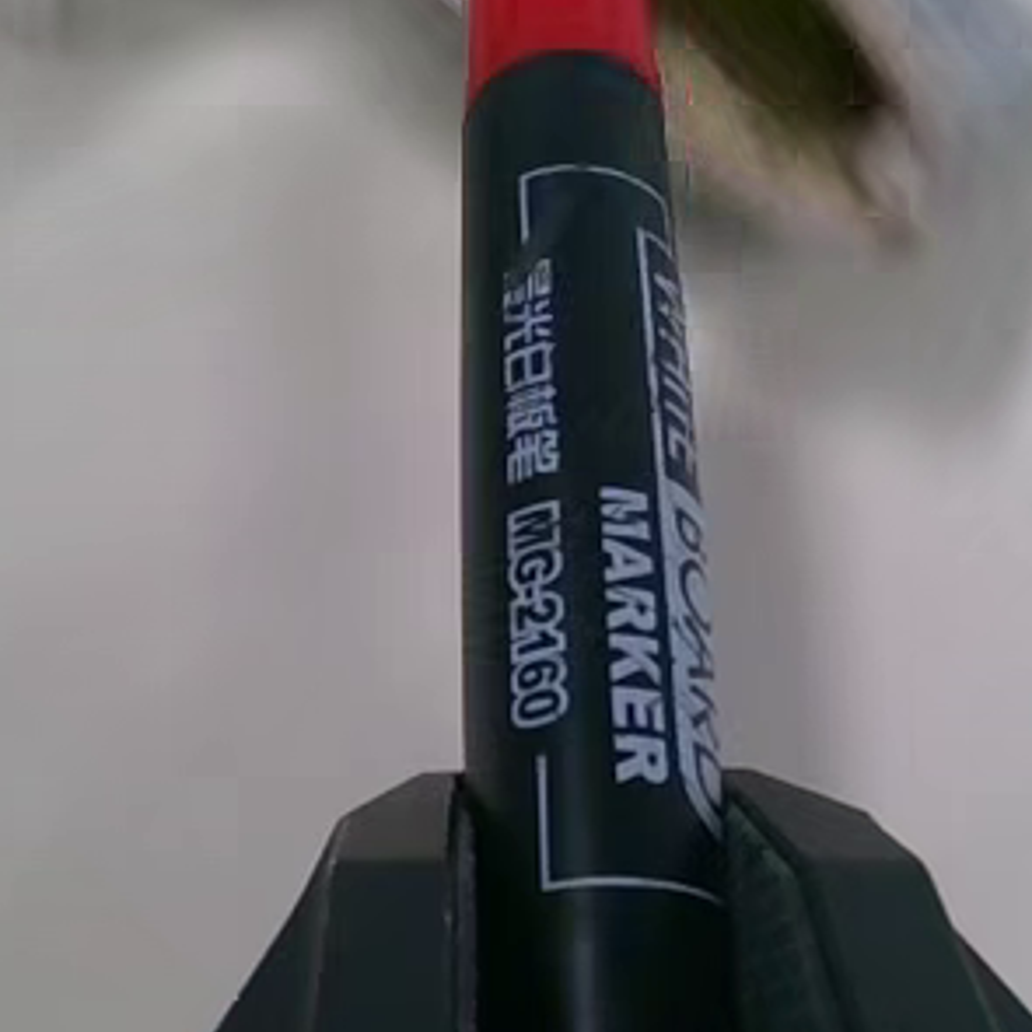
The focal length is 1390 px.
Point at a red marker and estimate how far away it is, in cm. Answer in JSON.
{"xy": [592, 547], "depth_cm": 9.3}
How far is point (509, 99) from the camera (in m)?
0.114
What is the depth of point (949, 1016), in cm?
6.6
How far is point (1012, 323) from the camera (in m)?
0.183
